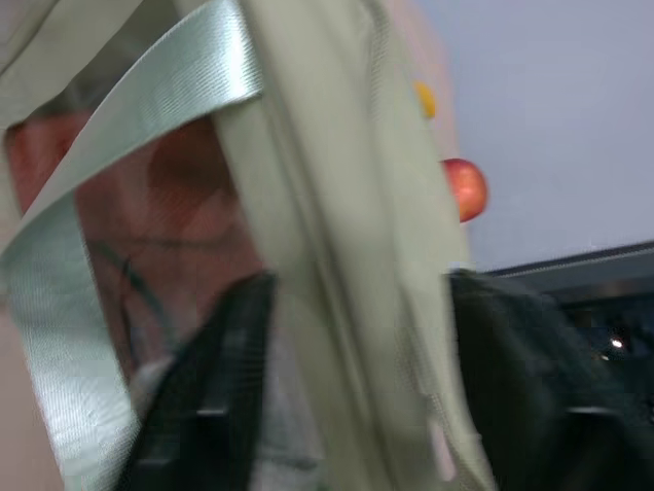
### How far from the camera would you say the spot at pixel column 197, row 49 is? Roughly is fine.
Somewhere near 9 centimetres.

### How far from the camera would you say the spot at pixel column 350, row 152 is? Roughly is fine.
Somewhere near 10 centimetres.

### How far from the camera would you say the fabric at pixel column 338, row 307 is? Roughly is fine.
Somewhere near 10 centimetres.

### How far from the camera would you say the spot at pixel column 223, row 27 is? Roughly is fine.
Somewhere near 9 centimetres.

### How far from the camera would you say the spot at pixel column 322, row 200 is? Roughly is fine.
Somewhere near 10 centimetres.

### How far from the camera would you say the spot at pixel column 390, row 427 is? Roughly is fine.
Somewhere near 10 centimetres.

